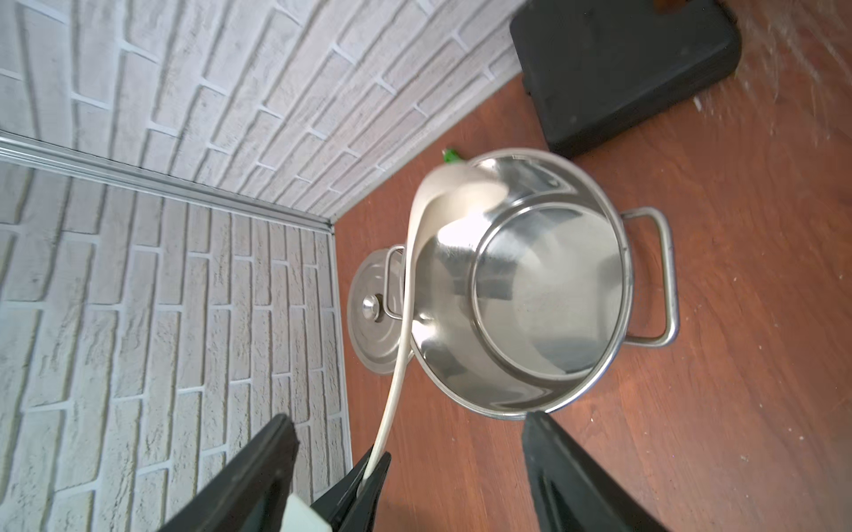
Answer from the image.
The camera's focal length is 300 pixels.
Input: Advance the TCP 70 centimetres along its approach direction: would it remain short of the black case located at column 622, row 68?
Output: nope
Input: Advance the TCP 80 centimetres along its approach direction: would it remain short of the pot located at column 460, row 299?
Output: nope
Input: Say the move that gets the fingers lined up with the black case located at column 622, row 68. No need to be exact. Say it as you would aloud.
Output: right by twenty-five centimetres, then up by twelve centimetres
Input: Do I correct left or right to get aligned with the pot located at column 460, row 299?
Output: right
